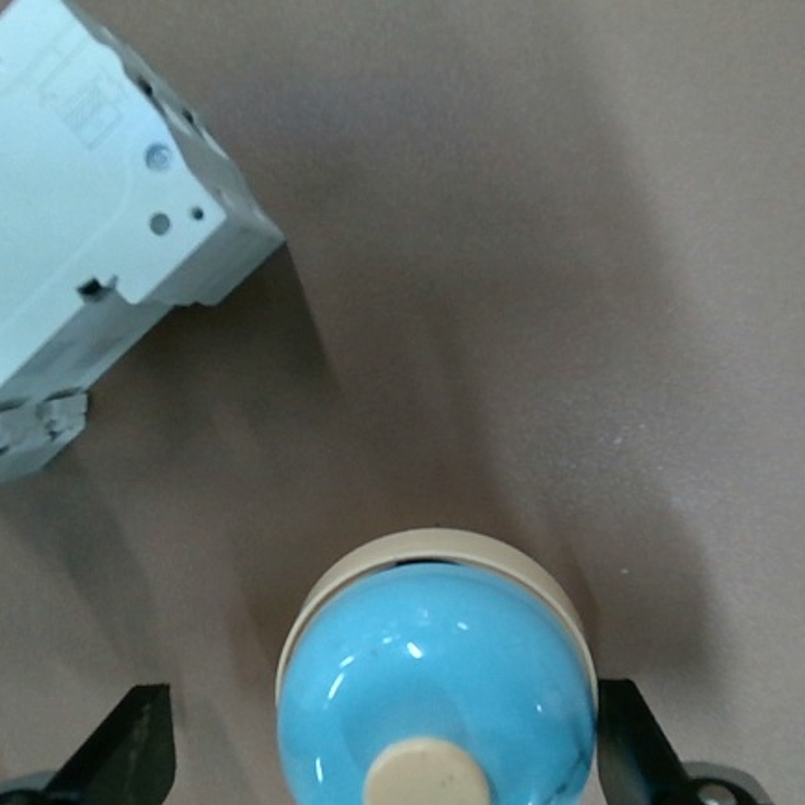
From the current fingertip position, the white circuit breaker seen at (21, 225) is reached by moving 0.051 m left, 0.097 m up and 0.046 m back.
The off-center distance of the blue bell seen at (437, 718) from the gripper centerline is 0.011 m right.
